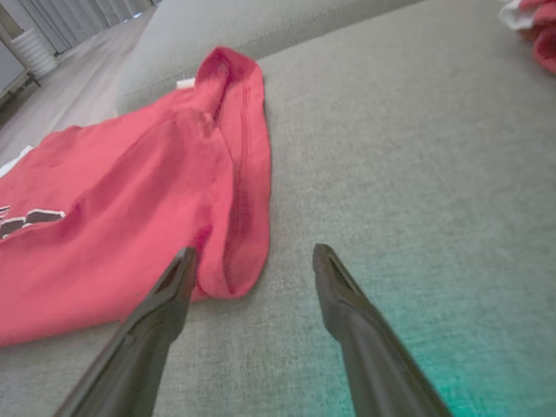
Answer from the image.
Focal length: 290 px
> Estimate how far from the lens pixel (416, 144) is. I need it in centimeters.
Depth: 14 cm.
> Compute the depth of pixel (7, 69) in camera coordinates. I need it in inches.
Pixel (7, 69) sits about 82 in away.
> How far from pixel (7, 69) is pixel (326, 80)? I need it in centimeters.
It comes to 305 cm.
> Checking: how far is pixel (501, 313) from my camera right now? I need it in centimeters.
Pixel (501, 313) sits about 9 cm away.
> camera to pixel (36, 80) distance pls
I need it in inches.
Around 93 in.
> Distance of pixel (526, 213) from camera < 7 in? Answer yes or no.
yes
